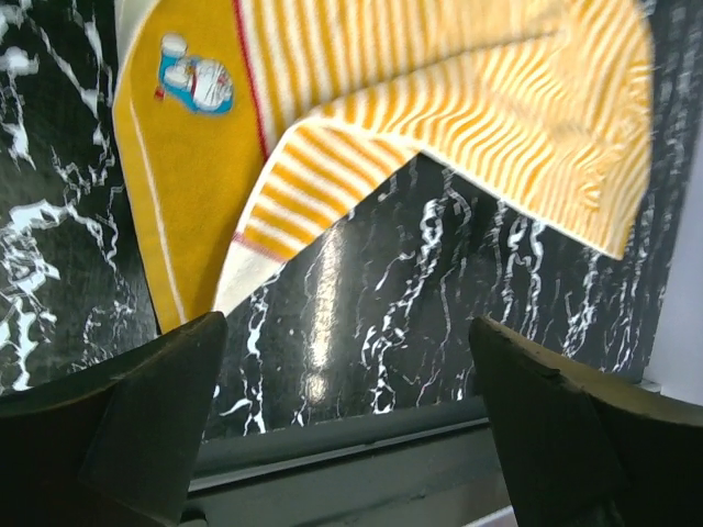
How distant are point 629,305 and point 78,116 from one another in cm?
72.8

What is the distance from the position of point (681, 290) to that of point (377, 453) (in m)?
0.646

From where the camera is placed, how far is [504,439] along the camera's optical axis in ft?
0.391

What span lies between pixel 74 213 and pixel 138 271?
4.8cm

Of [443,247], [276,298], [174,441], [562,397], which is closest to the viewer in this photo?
[562,397]

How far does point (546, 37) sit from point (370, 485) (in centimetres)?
47.8

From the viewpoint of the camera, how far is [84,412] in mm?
70

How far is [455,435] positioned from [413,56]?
1.252ft

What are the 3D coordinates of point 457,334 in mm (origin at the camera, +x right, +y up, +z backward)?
(107, -69, -441)

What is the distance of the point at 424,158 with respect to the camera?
1.236 ft

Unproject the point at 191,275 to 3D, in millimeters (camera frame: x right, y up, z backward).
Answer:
(-105, -5, -278)

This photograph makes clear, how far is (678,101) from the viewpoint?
0.627 meters

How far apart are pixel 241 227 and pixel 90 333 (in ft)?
0.361

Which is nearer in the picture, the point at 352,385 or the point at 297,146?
the point at 297,146

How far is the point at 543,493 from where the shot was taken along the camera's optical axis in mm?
95

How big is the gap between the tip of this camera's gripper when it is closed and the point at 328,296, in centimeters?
19.8

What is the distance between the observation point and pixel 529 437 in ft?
0.335

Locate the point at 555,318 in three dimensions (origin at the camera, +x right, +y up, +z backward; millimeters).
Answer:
(256, -65, -540)

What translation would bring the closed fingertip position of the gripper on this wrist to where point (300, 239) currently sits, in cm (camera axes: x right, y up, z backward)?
(-3.5, 3.9, -15.4)

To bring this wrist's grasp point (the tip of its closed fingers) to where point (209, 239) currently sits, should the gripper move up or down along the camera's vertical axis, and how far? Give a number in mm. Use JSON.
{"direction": "up", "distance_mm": 37}

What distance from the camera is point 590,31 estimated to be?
45.7 centimetres

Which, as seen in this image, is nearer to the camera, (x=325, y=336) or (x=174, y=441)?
(x=174, y=441)

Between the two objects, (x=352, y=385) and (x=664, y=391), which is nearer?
(x=352, y=385)

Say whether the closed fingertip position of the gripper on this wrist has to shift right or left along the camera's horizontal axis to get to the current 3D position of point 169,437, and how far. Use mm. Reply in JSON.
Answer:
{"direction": "left", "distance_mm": 43}

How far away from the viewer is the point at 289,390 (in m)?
0.341

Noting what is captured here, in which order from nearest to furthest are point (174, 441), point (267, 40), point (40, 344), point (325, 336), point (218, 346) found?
point (174, 441)
point (218, 346)
point (40, 344)
point (267, 40)
point (325, 336)

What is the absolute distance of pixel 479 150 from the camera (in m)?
0.405
